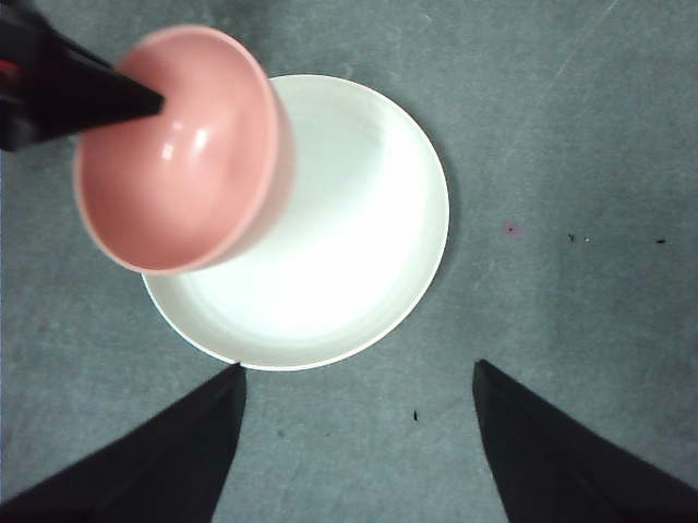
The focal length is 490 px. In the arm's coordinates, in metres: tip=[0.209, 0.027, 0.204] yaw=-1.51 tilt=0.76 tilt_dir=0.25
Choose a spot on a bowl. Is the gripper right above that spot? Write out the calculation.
Bowl: at (180, 153)
Spot straight below the gripper: (408, 420)
Gap right in the image ~ -0.117 m
Gap up in the image ~ 0.135 m
Image right, in the arm's axes = (cos(yaw), sin(yaw)) = (cos(-1.51), sin(-1.51)) = (0.061, -0.998)
Image up, in the arm's axes = (-sin(yaw), cos(yaw)) = (0.998, 0.061)
Move = gap right * image right + gap up * image up = -0.117 * (0.061, -0.998) + 0.135 * (0.998, 0.061) = (0.128, 0.125) m
New position = tip + move = (0.209, 0.027) + (0.128, 0.125) = (0.337, 0.152) m
Length of the move = sqrt(0.128**2 + 0.125**2) = 0.179 m
Lined up (within 0.02 m)? 0.179 >= 0.02, so no
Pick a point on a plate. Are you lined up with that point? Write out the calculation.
Plate: at (349, 229)
Spot straight below the gripper: (408, 420)
Gap right in the image ~ -0.036 m
Gap up in the image ~ 0.120 m
Image right, in the arm's axes = (cos(yaw), sin(yaw)) = (cos(-1.51), sin(-1.51)) = (0.061, -0.998)
Image up, in the arm's axes = (-sin(yaw), cos(yaw)) = (0.998, 0.061)
Move = gap right * image right + gap up * image up = -0.036 * (0.061, -0.998) + 0.120 * (0.998, 0.061) = (0.118, 0.043) m
New position = tip + move = (0.209, 0.027) + (0.118, 0.043) = (0.327, 0.070) m
Length of the move = sqrt(0.118**2 + 0.043**2) = 0.126 m
Lined up (within 0.02 m)? 0.126 >= 0.02, so no
